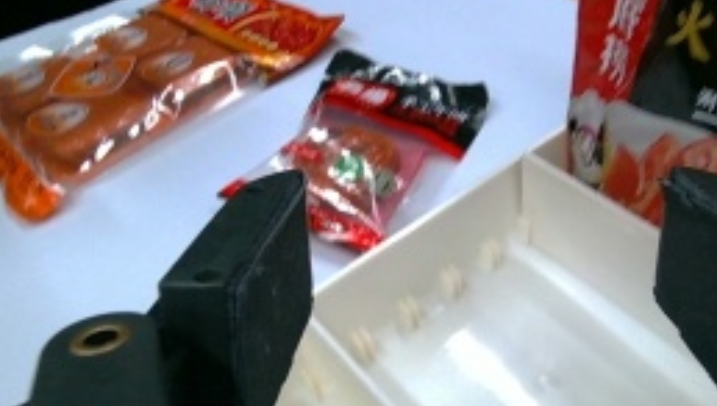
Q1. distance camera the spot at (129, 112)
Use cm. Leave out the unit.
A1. 41.6

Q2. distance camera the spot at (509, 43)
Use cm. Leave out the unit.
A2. 44.3

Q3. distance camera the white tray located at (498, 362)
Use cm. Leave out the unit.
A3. 25.8

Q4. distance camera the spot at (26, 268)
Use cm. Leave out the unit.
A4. 35.0

